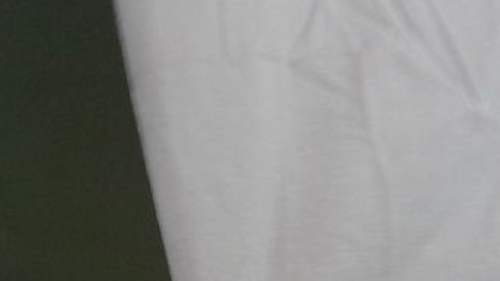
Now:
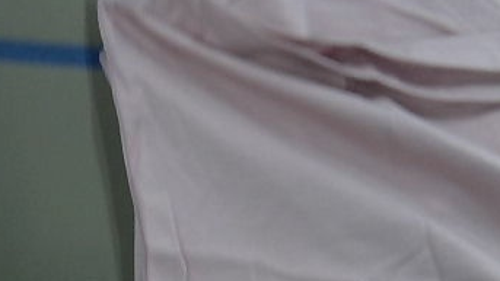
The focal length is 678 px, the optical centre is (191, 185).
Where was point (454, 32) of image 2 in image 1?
out of view
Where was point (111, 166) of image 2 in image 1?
out of view
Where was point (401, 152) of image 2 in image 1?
out of view
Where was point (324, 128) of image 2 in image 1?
out of view
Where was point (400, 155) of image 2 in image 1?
out of view
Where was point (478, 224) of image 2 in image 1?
out of view
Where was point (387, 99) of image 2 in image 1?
out of view
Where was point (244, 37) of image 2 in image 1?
out of view
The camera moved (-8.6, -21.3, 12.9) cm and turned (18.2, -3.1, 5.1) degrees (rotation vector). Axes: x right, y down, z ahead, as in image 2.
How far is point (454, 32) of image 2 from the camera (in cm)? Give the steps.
In image 1: out of view, so can't triangulate
Depth: about 29.7 cm
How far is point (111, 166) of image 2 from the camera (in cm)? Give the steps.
In image 1: out of view, so can't triangulate
Depth: about 26.0 cm
